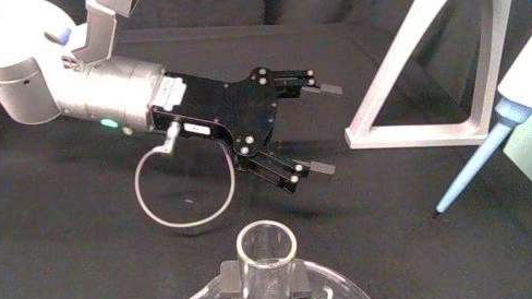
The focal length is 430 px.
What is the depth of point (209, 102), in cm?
34.4
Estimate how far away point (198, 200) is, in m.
0.416
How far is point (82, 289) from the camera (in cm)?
33.9
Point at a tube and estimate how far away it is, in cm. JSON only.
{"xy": [266, 243], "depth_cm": 14.5}
